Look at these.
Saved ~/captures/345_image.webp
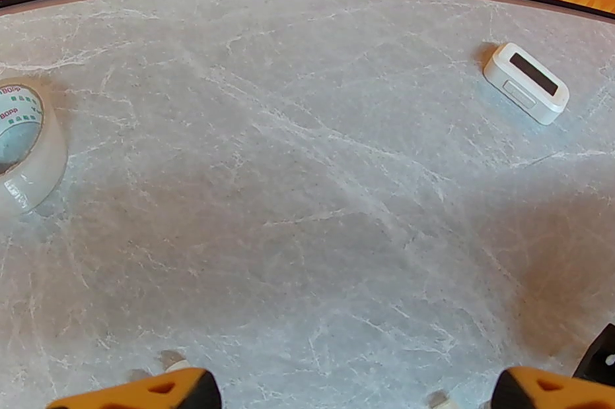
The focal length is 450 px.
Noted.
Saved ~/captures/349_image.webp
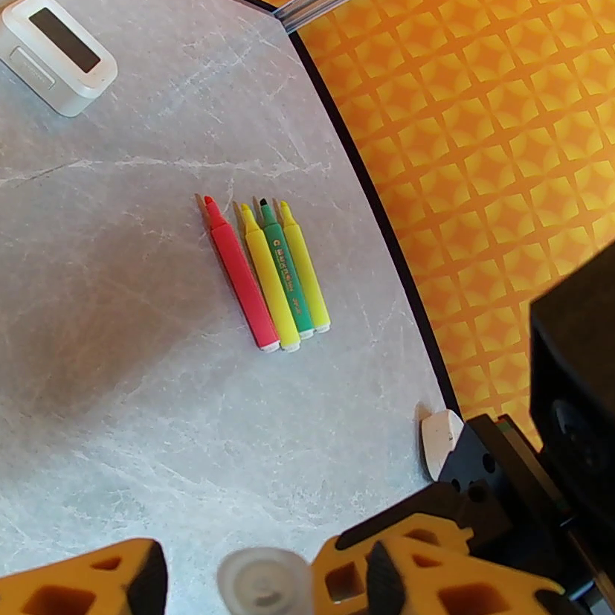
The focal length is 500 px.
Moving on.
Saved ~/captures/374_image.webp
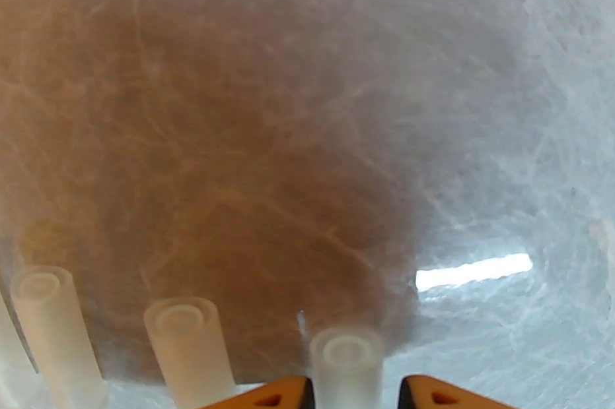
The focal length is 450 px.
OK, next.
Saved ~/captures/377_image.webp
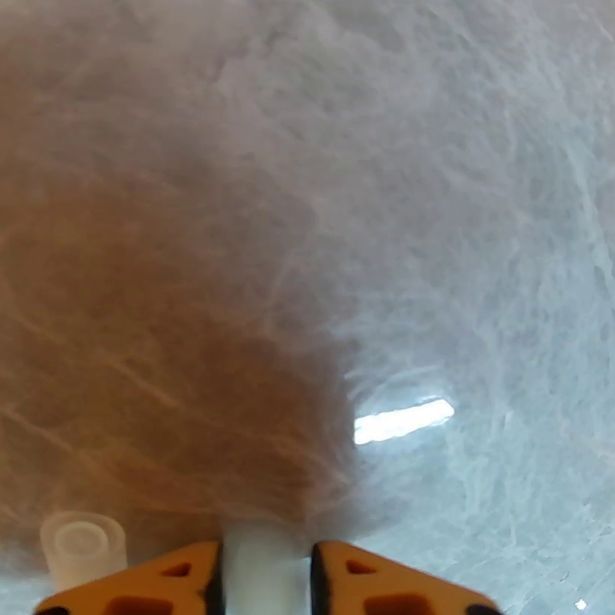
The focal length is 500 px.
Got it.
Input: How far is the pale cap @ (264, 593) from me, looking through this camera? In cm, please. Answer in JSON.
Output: {"answer_cm": 9.7}
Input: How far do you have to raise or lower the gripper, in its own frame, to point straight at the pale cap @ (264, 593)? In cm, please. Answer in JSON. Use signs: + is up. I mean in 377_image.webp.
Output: {"up_cm": -1.8}
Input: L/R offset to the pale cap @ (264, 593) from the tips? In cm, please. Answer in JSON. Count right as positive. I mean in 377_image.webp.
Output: {"right_cm": 0.7}
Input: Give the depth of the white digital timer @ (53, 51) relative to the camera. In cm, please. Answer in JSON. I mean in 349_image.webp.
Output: {"answer_cm": 25.2}
